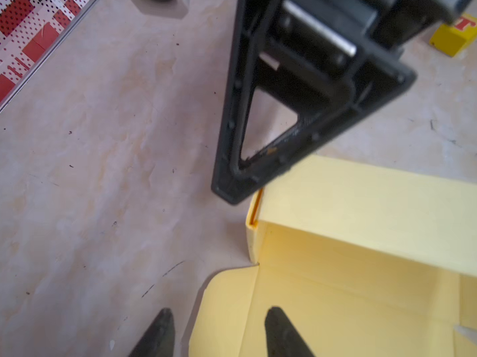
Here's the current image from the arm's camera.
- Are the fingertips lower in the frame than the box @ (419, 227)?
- yes
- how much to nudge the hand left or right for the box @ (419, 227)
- 90 mm right
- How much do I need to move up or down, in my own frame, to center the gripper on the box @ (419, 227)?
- 29 mm up
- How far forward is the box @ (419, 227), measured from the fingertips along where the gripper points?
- 21 mm
